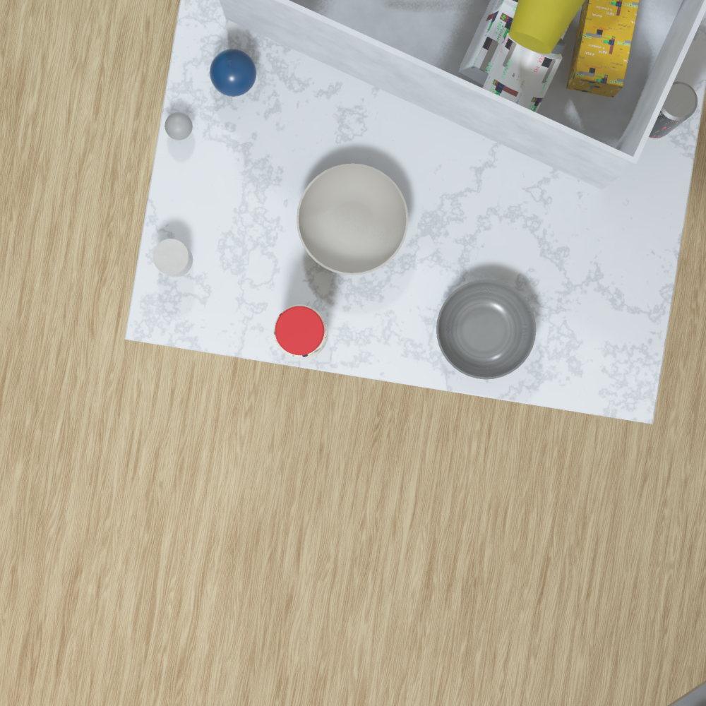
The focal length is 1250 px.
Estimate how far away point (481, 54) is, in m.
1.73
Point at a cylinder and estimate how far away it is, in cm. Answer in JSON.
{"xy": [172, 258], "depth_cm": 176.8}
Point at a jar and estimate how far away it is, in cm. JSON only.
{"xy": [301, 332], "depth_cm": 167.4}
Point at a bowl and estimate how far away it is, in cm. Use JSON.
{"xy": [486, 329], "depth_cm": 181.2}
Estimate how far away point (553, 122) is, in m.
1.60
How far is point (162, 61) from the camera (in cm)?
274.3
